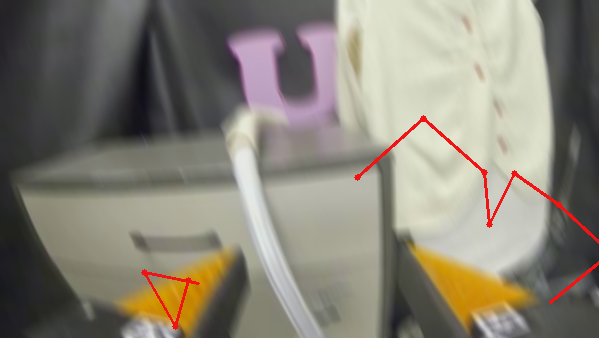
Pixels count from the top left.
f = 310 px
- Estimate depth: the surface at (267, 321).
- 46.7cm
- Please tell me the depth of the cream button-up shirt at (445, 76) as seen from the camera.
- 50.2cm
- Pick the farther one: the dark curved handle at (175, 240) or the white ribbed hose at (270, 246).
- the dark curved handle
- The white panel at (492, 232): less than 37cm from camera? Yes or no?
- no
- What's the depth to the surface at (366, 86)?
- 51.9cm
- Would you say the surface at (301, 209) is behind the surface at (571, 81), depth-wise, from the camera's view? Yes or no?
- no
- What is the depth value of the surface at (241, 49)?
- 81.5cm
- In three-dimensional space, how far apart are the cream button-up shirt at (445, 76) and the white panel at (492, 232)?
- 42.0cm
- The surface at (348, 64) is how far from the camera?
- 53.8cm
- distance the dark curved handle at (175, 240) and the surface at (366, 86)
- 42.1cm
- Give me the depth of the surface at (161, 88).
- 82.2cm
